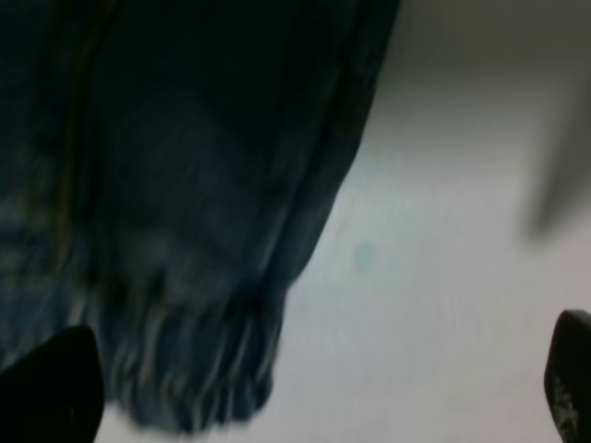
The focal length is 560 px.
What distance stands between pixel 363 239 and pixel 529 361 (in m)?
0.066

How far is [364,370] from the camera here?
18.1cm

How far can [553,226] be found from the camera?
0.157 metres

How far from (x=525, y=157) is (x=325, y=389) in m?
0.095

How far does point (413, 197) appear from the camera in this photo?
156mm

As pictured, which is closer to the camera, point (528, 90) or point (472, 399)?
point (528, 90)

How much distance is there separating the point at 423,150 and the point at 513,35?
0.114 ft

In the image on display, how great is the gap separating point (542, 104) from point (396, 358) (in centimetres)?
8.6

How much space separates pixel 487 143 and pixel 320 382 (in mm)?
92

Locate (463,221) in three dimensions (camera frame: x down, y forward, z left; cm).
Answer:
(0.0, 15.8, -4.7)

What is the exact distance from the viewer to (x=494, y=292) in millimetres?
164

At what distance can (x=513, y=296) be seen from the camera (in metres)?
0.165

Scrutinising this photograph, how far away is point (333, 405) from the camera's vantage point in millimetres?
188

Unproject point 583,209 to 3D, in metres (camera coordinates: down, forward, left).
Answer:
(-0.003, 0.154, -0.078)

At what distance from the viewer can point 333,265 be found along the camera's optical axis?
0.548ft

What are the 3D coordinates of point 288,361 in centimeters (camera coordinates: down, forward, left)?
(4.6, 18.3, 0.2)

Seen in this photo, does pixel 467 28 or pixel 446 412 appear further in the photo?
pixel 446 412

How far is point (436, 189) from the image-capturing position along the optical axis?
0.155 meters

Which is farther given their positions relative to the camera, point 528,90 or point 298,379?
point 298,379

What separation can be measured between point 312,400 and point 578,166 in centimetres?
10.8

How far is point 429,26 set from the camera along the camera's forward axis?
13.6 cm
